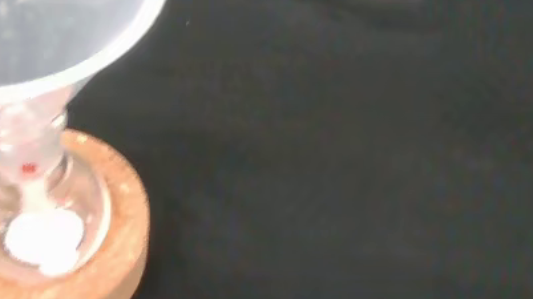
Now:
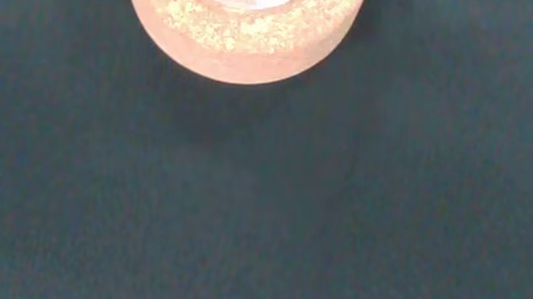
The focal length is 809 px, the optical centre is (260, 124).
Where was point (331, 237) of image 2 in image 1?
out of view
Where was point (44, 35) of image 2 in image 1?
out of view
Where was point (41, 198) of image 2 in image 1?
out of view
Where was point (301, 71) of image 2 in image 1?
out of view
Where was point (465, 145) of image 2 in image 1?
out of view
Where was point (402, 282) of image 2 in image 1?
out of view
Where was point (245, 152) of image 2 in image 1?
out of view
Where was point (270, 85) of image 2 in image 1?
out of view
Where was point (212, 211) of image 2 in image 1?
out of view
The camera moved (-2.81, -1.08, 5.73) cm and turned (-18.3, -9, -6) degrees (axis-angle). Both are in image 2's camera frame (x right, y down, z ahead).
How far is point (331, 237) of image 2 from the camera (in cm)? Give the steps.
Same point in image 1: out of view, so can't triangulate
Depth ≈ 25.1 cm
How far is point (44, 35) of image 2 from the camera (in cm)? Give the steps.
Same point in image 1: out of view, so can't triangulate
Depth ≈ 26.1 cm
